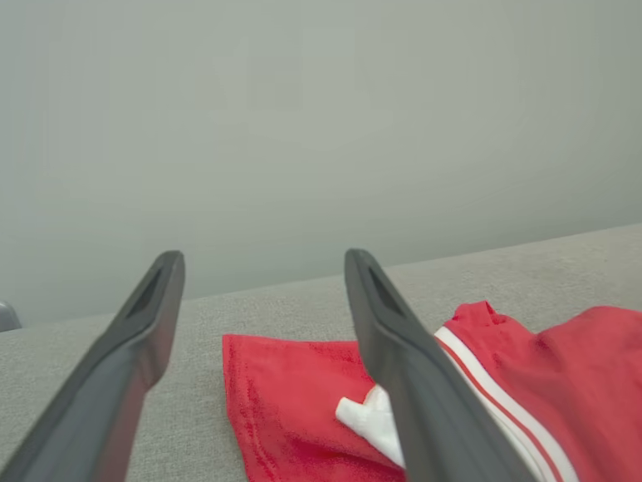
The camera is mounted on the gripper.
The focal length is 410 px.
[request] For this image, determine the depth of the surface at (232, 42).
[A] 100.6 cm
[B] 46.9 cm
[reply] B
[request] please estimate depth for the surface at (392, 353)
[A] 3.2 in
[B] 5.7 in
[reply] A
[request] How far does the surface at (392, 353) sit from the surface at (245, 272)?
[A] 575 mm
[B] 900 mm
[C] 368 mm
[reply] A
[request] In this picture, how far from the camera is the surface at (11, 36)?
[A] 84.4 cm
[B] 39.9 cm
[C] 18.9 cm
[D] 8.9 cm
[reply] B
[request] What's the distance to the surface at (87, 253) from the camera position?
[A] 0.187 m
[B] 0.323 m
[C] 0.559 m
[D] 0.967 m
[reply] C
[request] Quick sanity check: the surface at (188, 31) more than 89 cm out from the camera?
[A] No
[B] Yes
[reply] A
